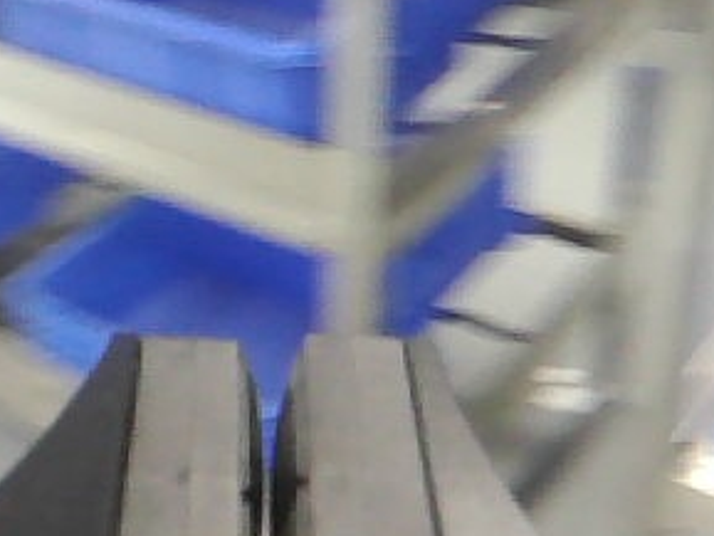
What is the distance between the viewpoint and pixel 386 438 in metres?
0.098

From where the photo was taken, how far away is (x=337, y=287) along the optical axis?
1.190 m

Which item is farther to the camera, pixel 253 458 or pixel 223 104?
pixel 223 104

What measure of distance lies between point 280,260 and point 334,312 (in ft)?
1.030

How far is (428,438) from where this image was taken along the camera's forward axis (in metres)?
0.098

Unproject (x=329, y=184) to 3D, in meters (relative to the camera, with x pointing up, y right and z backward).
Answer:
(0.081, -0.026, -1.171)

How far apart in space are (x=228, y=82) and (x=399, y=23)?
0.213 meters

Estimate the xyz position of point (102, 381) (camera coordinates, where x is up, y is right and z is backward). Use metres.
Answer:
(-0.010, -0.021, -0.102)

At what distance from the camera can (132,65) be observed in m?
1.289

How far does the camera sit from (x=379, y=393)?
103 mm

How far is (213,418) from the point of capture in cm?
9.7

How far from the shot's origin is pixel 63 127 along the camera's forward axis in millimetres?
1362

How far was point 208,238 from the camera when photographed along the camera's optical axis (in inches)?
60.48

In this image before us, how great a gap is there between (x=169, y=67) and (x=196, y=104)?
49mm

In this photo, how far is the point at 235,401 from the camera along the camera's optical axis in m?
0.100

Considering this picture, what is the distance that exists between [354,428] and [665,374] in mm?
998

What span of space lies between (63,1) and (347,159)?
40.2 cm

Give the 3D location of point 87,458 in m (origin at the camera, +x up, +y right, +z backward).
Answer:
(-0.014, -0.020, -0.091)

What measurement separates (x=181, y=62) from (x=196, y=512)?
120.1 centimetres
